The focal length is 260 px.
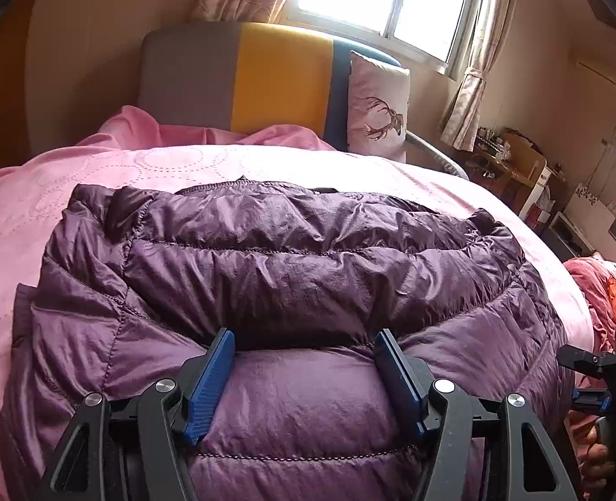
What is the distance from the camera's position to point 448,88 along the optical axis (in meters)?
1.348

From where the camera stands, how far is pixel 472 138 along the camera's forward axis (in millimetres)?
1359

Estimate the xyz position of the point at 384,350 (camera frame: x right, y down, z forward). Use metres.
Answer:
(0.032, 0.042, 0.103)

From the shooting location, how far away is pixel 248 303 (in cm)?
12.5

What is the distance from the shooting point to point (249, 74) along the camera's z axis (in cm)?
81.9

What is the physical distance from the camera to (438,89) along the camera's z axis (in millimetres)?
1339

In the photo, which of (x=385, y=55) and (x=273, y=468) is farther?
(x=385, y=55)

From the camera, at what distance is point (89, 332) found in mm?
99

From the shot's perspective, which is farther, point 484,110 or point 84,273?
point 484,110

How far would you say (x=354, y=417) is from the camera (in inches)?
3.34

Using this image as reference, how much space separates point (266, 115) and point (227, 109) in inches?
5.86

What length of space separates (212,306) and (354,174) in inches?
14.67

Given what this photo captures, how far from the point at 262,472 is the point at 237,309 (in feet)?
0.256

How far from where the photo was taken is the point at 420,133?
149.3 cm

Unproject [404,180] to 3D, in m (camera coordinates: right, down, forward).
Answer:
(0.184, -0.136, 0.474)

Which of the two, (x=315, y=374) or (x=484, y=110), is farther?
(x=484, y=110)

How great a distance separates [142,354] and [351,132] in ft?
3.517
